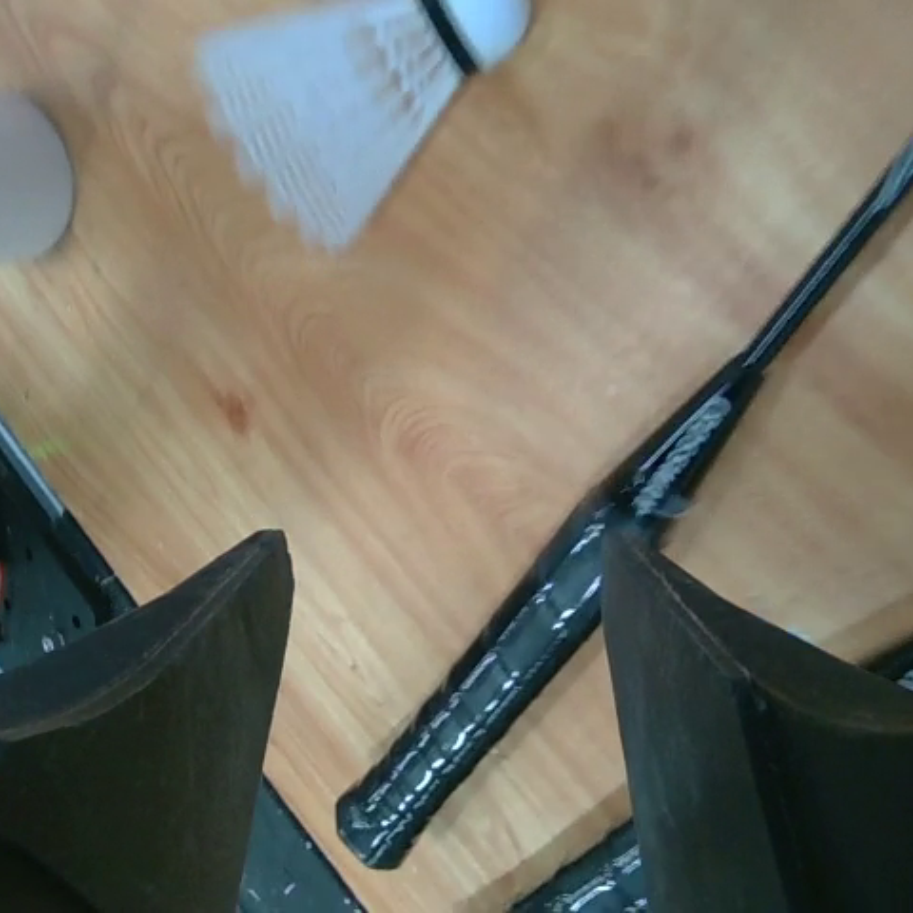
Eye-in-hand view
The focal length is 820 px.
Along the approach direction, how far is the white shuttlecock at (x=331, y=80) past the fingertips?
0.159 metres
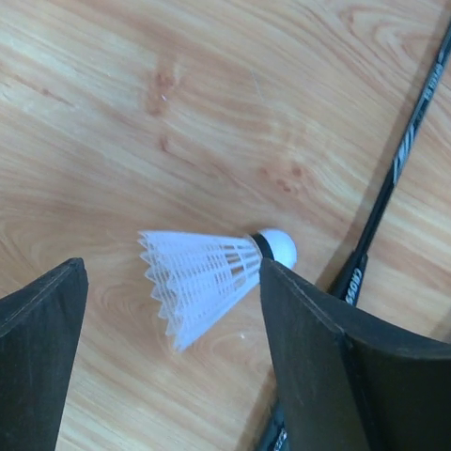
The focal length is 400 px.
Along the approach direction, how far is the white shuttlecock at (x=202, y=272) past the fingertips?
0.042 metres
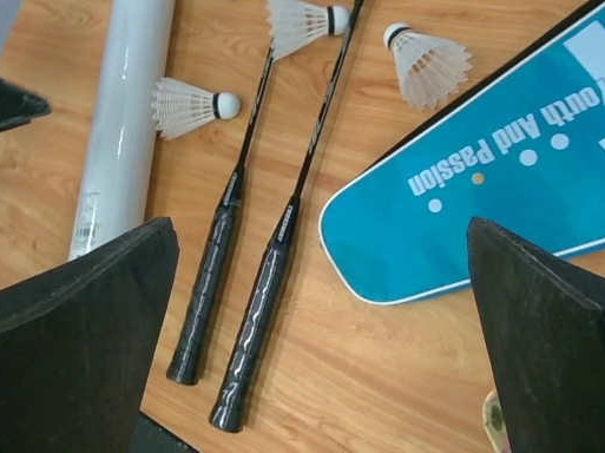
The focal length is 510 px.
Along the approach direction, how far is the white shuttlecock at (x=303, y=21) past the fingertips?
0.315 metres
